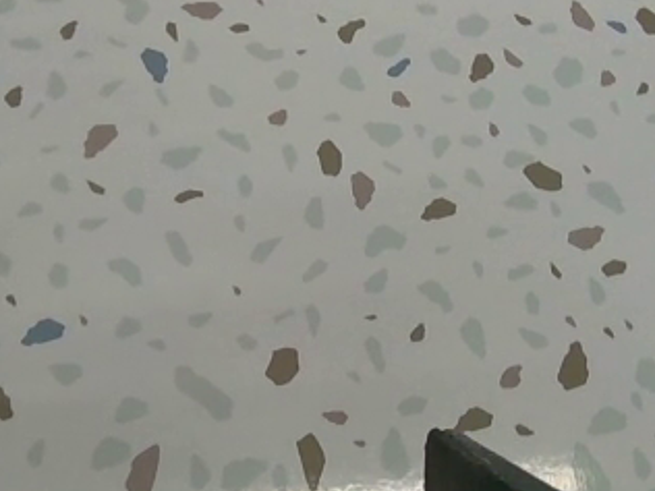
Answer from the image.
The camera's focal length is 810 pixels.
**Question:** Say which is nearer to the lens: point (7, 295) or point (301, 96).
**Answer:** Point (7, 295)

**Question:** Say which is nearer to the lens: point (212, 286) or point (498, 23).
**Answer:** Point (212, 286)

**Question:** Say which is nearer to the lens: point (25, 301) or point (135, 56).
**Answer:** Point (25, 301)

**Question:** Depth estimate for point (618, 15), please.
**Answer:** About 0.493 m

